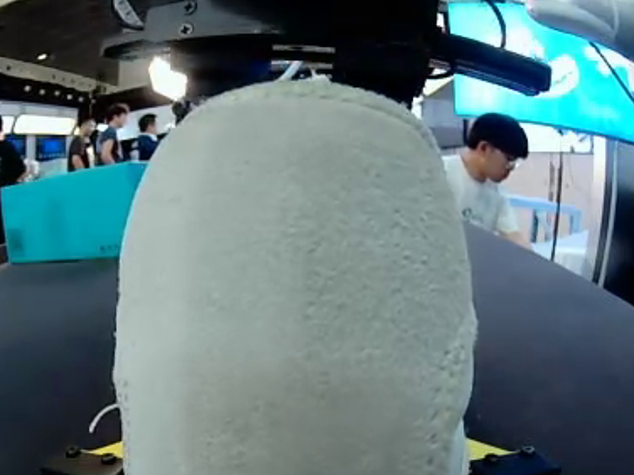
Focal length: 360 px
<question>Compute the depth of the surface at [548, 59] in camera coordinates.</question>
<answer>1.279 metres</answer>
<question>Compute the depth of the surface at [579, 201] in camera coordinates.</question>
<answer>2.195 metres</answer>
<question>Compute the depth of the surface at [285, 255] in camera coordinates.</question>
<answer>0.050 metres</answer>
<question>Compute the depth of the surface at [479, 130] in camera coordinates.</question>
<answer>1.227 metres</answer>
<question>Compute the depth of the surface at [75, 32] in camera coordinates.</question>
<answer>4.444 metres</answer>
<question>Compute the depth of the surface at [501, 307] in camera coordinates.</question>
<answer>0.300 metres</answer>
